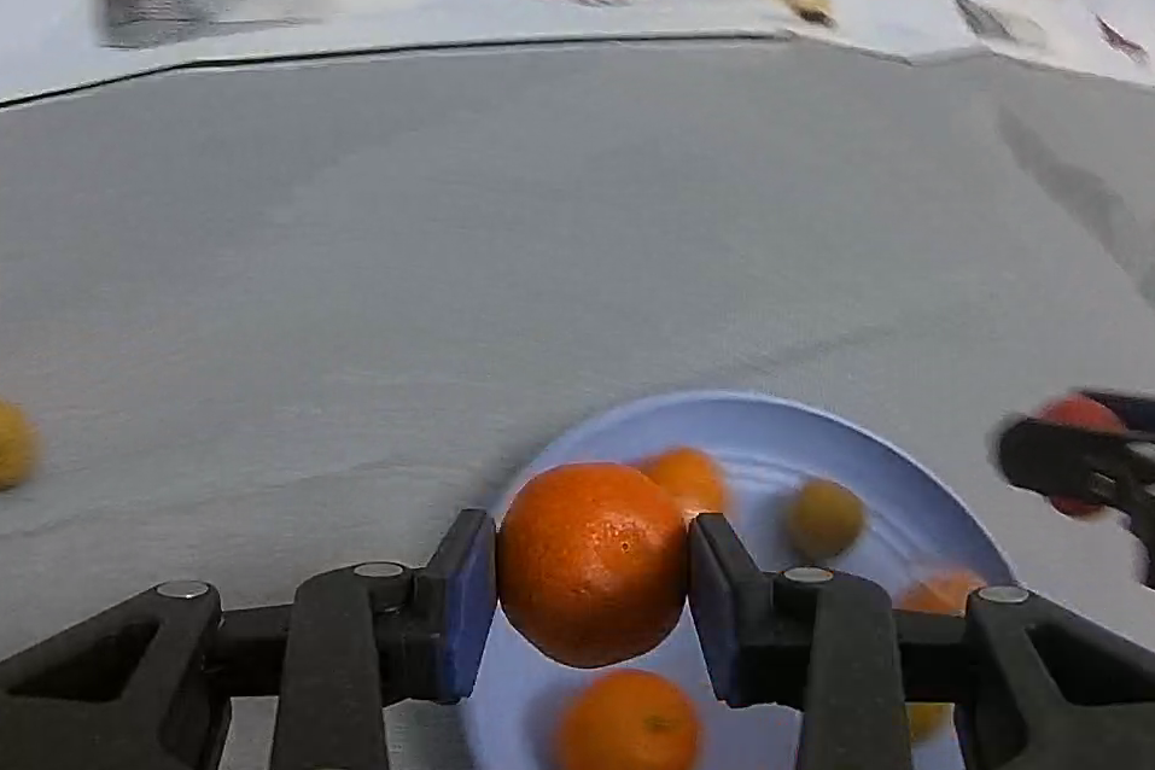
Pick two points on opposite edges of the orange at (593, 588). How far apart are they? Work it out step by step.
Actual size ≈ 3.5 cm
Edges: (593, 464), (593, 669)
Size in the image = 669 - 464 = 205 px
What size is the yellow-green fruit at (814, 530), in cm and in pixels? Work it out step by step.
Actual size ≈ 2.7 cm
Edges: (797, 553), (847, 490)
Size in the image = sqrt((847 - 797)^2 + (553 - 490)^2) = 80 px
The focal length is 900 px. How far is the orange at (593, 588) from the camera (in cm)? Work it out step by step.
Depth = focal length * actual size / size in the image = 900 * 3.5 / 205 = 15.4 cm
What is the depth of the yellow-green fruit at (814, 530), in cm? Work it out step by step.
Depth = focal length * actual size / size in the image = 900 * 2.7 / 80 = 30.4 cm
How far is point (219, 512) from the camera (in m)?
0.253
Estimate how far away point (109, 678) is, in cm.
7.8
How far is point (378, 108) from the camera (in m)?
0.389
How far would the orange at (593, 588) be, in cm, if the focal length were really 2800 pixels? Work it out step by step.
Depth = focal length * actual size / size in the image = 2800 * 3.5 / 205 = 47.8 cm
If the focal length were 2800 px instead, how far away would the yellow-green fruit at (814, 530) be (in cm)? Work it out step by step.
Depth = focal length * actual size / size in the image = 2800 * 2.7 / 80 = 94.5 cm
